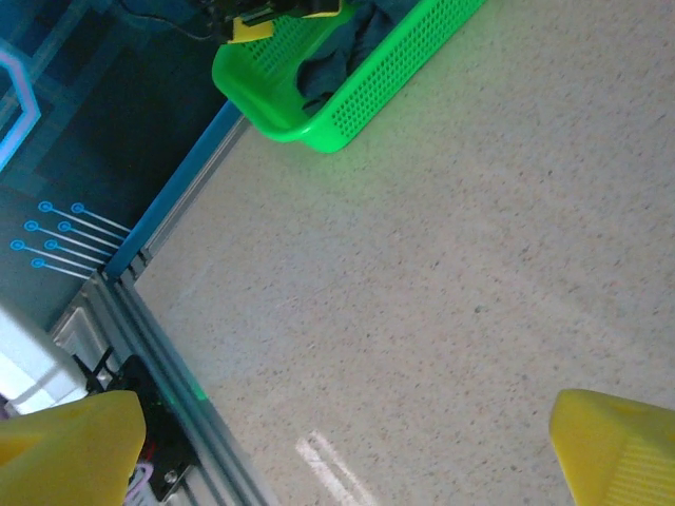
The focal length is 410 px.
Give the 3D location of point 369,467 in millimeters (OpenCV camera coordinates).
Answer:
(29, 201, 392)

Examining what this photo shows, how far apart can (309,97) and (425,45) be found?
0.164 m

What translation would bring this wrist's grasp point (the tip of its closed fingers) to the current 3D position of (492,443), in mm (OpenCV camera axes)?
(130, 125, 258)

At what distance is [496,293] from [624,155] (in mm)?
173

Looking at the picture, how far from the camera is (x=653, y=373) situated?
31.6 centimetres

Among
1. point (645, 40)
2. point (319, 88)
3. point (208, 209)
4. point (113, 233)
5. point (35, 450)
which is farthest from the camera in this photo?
point (113, 233)

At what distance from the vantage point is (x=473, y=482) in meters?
0.348

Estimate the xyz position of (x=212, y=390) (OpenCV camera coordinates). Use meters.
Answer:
(-0.158, 0.166, 0.512)

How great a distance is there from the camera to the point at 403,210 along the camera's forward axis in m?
0.470

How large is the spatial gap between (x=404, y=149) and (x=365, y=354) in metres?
0.247

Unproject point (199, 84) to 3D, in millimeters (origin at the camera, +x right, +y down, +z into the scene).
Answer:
(-232, -287, 683)

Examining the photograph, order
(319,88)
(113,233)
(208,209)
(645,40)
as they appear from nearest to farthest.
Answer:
(645,40) < (319,88) < (208,209) < (113,233)

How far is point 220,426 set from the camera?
1.608ft

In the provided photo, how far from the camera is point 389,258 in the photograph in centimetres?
45.8

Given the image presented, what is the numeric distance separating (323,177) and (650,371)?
1.303 feet

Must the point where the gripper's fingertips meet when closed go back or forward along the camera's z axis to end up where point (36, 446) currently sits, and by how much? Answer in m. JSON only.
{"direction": "back", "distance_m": 0.025}

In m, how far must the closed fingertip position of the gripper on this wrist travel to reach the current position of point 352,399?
0.349

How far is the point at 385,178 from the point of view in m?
0.497

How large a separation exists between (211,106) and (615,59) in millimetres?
589

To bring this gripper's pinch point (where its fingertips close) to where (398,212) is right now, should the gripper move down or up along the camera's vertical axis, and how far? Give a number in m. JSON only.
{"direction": "up", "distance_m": 0.086}

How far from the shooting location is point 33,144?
57.2 cm

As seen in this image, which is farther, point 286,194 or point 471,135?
point 286,194

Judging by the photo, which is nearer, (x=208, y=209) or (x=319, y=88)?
(x=319, y=88)

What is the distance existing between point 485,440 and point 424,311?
128 millimetres

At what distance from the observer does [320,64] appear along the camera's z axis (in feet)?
1.806

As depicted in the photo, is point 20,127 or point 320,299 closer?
point 320,299

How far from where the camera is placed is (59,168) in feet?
1.994
